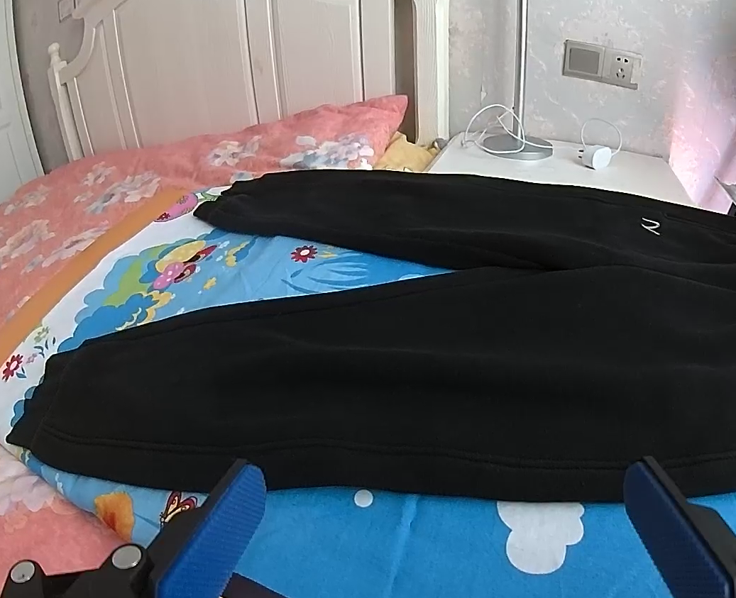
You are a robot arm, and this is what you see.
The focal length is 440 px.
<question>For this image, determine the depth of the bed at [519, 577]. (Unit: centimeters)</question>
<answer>The depth of the bed at [519, 577] is 19.9 cm.</answer>
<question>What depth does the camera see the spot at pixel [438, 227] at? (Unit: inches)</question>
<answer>The range from the camera to the spot at pixel [438, 227] is 19.4 in.</answer>
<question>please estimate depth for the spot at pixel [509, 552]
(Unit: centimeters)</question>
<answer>The camera is separated from the spot at pixel [509, 552] by 21.2 cm.</answer>
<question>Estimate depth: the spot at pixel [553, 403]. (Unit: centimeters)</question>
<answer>The distance from the camera to the spot at pixel [553, 403] is 27.5 cm.</answer>
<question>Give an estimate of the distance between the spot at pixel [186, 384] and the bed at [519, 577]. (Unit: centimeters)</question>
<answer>Straight-line distance, the spot at pixel [186, 384] to the bed at [519, 577]: 29.8 cm.</answer>
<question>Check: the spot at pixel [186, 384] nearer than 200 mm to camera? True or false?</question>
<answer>False.</answer>
